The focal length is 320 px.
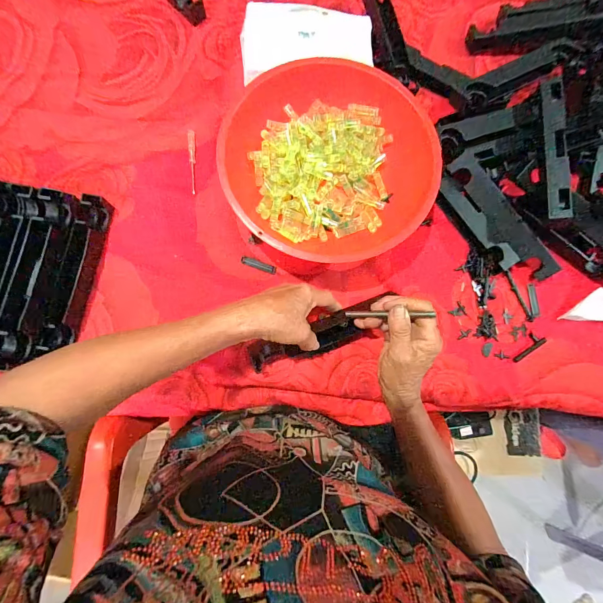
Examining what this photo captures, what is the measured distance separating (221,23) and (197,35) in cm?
3.9

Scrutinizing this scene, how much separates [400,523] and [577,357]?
36.4 centimetres

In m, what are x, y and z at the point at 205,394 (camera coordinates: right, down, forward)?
(-0.117, 0.114, 0.393)

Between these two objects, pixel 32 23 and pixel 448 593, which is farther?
pixel 32 23

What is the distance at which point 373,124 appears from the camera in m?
0.420

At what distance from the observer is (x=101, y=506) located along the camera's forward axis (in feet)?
1.215

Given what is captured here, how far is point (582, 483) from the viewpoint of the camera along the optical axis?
34.19 inches

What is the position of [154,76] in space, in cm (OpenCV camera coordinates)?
(-20.5, -31.3, 44.8)

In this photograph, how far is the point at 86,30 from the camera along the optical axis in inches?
17.61

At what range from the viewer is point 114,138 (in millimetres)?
427

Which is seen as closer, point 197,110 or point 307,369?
point 307,369

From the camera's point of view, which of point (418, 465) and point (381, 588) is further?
point (418, 465)

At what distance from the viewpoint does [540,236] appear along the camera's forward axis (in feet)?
1.383

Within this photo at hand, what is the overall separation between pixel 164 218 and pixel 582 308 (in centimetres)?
55.8

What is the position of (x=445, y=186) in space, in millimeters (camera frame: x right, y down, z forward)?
(195, -156, 437)

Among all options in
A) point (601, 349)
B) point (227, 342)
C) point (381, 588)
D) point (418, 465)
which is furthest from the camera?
point (601, 349)

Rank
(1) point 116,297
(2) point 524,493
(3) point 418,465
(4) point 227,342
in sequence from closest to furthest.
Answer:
(4) point 227,342 < (3) point 418,465 < (1) point 116,297 < (2) point 524,493

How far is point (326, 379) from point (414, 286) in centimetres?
16.9

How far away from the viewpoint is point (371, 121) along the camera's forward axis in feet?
1.374

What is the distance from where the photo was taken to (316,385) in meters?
0.398

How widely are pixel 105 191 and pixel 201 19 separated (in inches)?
11.44

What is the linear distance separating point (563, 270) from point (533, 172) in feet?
0.442

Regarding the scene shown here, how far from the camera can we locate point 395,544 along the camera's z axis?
222 millimetres
